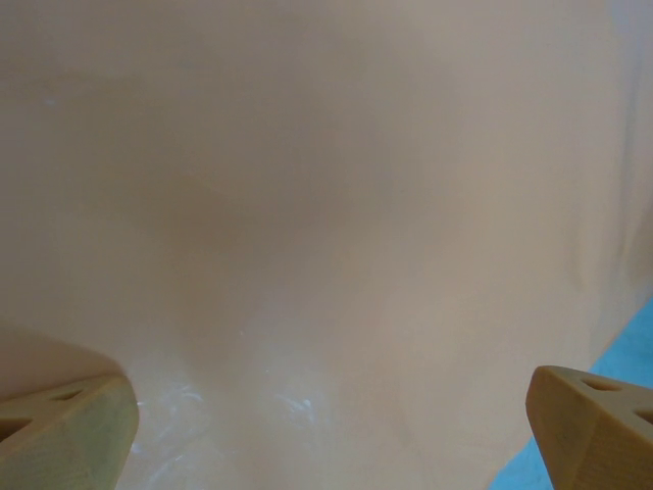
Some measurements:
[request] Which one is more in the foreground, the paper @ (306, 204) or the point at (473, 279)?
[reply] The paper @ (306, 204)
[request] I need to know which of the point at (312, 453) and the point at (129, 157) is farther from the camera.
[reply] The point at (312, 453)
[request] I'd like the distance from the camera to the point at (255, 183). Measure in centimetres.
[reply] 10.5 centimeters
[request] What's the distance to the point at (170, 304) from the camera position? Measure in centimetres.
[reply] 9.7 centimeters
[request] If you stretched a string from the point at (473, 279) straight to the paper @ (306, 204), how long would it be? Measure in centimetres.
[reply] 9.3 centimeters
